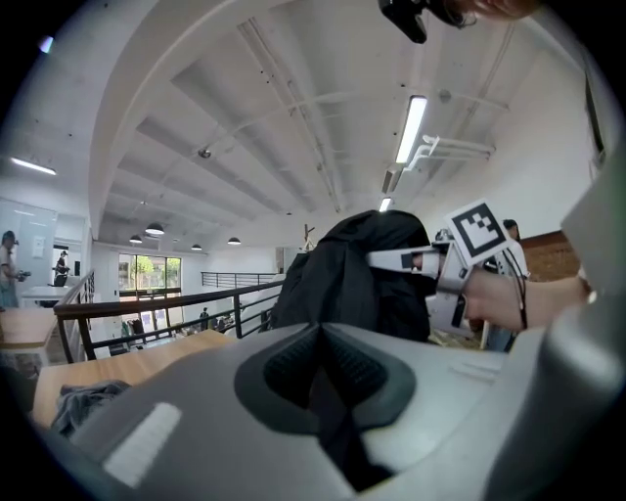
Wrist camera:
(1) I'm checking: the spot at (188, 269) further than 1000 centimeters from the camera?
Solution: No.
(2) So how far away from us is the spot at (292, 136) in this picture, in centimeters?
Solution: 234 centimeters.
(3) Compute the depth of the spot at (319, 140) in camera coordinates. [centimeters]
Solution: 238 centimeters.
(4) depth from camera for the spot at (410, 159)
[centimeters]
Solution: 199 centimeters.
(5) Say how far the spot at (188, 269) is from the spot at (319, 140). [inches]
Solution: 340 inches.
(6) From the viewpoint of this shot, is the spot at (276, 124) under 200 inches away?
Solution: Yes.
